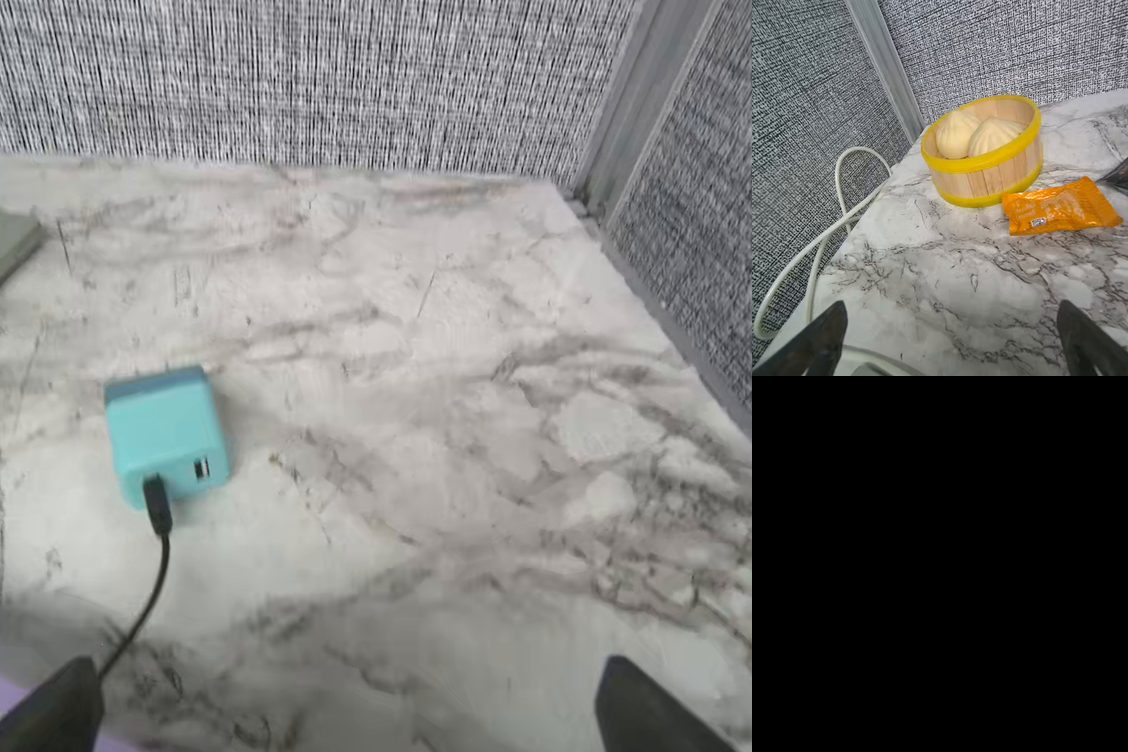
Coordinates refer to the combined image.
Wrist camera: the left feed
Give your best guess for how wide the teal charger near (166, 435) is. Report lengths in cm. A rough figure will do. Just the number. 4
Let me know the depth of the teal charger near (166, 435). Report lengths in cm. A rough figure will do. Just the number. 19
